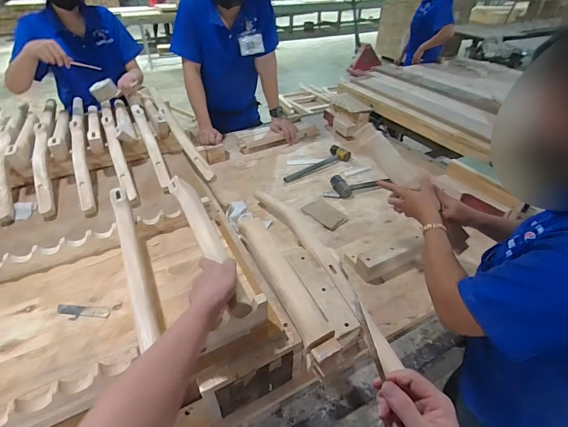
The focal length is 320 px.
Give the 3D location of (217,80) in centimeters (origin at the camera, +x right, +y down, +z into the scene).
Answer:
(-28.6, -57.2, 136.6)

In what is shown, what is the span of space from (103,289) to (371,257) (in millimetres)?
623

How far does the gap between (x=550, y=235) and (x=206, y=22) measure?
1.27 m

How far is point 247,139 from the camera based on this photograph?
1396 millimetres

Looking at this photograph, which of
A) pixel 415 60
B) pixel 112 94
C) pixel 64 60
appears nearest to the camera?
pixel 64 60

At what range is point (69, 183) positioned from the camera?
0.99 m

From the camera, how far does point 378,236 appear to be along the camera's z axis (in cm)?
95.8

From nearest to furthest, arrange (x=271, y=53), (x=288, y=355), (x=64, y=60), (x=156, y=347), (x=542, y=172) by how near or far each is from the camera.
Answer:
(x=156, y=347) → (x=542, y=172) → (x=288, y=355) → (x=64, y=60) → (x=271, y=53)

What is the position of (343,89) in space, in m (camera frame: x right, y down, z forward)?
(0.313, -0.655, 1.673)

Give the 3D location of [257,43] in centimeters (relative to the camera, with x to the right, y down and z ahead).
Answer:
(-10.7, -68.7, 128.9)

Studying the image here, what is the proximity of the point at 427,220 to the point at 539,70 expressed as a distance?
0.32 metres

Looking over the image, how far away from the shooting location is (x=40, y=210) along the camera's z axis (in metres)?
0.83

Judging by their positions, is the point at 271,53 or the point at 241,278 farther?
the point at 271,53

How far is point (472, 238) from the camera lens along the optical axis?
83.2 cm

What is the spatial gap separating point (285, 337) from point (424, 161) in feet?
3.40

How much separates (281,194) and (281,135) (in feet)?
1.24

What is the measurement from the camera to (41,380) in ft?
1.61

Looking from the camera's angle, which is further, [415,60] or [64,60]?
[415,60]

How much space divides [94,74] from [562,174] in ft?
4.98

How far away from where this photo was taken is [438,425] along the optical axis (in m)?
0.31

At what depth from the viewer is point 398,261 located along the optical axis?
0.84 metres

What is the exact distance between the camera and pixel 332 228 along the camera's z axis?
100.3cm

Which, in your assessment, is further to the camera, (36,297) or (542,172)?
(36,297)
